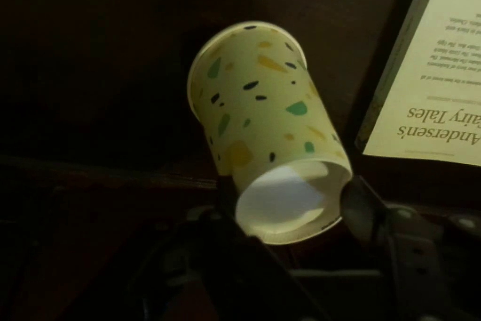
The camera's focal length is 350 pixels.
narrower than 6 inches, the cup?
Yes.
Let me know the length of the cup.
Approximately 5.1 inches.
